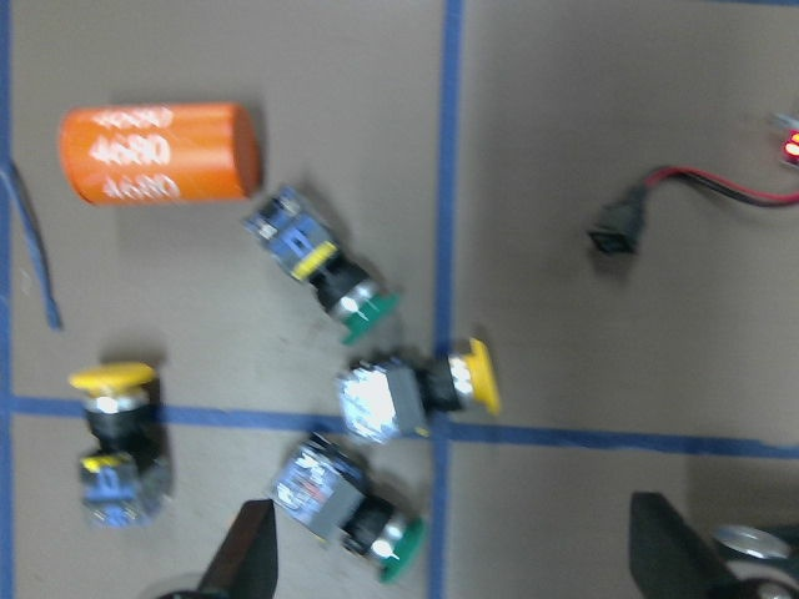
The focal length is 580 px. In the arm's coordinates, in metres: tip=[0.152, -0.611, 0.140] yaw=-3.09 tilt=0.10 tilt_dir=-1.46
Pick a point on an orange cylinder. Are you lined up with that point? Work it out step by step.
Orange cylinder: pixel (159, 152)
Where the gripper would land: (431, 410)
Gap right in the image: about -0.125 m
Gap up in the image: about 0.129 m
Image right, in the arm's axes = (cos(yaw), sin(yaw)) = (cos(-3.09), sin(-3.09)) = (-0.999, -0.052)
Image up, in the arm's axes = (-sin(yaw), cos(yaw)) = (0.052, -0.999)
Move = gap right * image right + gap up * image up = -0.125 * (-0.999, -0.052) + 0.129 * (0.052, -0.999) = (0.132, -0.122) m
Target = tip + move = (0.152, -0.611) + (0.132, -0.122) = (0.284, -0.733) m
Distance to move = sqrt(0.132^2 + (-0.122)^2) = 0.180 m
Lined up (within 0.02 m)? 0.180 >= 0.02, so no
